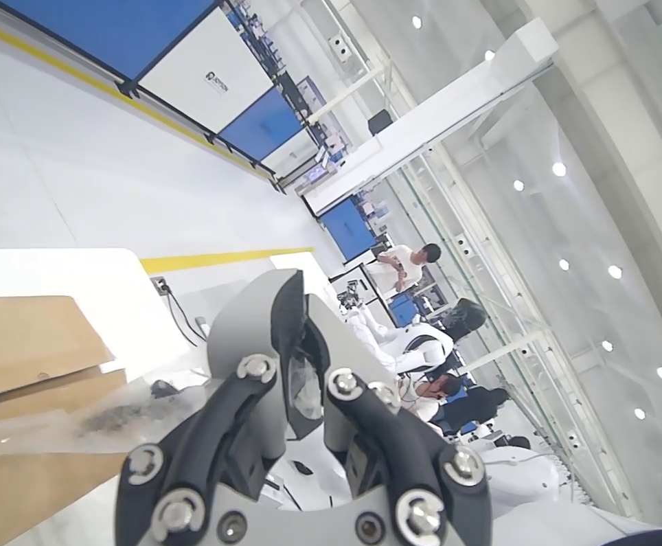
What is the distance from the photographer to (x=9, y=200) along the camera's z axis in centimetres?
120.1

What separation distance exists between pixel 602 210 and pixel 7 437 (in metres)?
6.700

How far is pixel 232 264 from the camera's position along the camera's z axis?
2.791 metres

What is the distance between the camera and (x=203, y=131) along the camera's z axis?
383.3 centimetres

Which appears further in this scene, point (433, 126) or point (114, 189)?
point (433, 126)

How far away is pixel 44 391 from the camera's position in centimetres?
29.1

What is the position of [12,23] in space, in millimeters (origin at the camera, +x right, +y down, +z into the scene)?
(-1935, -1545, 1772)

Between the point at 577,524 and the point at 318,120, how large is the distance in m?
6.682

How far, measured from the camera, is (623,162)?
444.8 cm

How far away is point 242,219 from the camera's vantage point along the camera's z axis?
3.623m

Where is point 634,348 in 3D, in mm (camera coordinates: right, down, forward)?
(5165, 1276, 5583)

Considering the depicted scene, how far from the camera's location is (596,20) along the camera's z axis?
4178 mm

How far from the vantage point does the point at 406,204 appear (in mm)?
7317

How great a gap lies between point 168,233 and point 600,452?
8.328 metres

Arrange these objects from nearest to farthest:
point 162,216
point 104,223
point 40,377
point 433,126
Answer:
point 40,377, point 104,223, point 162,216, point 433,126

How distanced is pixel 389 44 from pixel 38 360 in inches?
280.58

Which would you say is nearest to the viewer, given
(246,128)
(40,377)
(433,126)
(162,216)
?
(40,377)

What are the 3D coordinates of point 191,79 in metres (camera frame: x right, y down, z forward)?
(-1.307, -1.820, 3.036)

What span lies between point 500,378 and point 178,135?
7.215 m

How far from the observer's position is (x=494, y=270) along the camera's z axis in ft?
22.285

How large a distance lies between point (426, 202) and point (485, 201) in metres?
1.136

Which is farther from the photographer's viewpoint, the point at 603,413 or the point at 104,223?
the point at 603,413
